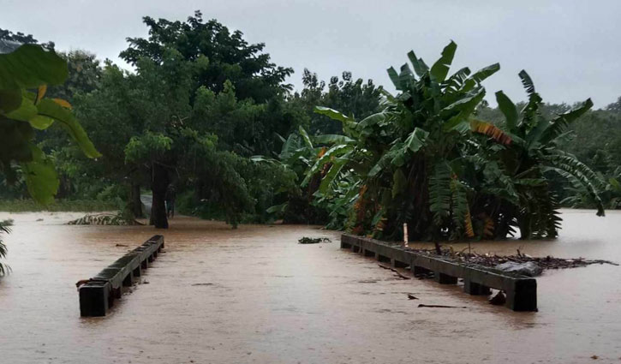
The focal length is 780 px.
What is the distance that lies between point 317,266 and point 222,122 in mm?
11885

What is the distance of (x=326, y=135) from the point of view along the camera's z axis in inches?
716

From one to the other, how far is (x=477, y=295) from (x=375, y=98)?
40272mm

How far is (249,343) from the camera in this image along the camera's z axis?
5.58 m

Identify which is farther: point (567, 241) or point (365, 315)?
point (567, 241)

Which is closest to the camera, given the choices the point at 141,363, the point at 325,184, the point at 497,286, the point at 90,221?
the point at 141,363

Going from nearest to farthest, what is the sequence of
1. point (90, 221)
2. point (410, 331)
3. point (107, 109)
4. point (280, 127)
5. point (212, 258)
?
point (410, 331)
point (212, 258)
point (107, 109)
point (90, 221)
point (280, 127)

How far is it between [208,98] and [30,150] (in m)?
21.9

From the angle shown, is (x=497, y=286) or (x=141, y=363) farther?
(x=497, y=286)

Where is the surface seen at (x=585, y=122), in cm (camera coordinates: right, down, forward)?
(2301, -502, 6494)

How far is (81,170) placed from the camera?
72.4 ft

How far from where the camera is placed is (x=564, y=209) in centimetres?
4481

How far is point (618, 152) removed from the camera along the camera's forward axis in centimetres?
4788

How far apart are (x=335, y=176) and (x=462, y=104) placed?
321 cm

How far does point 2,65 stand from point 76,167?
70.5 ft

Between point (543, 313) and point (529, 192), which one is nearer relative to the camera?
point (543, 313)

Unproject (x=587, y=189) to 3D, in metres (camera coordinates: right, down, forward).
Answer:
(6.03, 0.17, 16.92)

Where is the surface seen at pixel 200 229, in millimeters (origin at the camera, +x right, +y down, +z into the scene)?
(-3359, 1469, 23766)

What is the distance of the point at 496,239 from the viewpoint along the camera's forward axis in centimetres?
1766

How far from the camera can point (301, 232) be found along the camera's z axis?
75.5 feet

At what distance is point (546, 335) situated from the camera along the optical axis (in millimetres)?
5871

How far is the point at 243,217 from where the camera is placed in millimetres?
28516

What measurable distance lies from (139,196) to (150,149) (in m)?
11.7
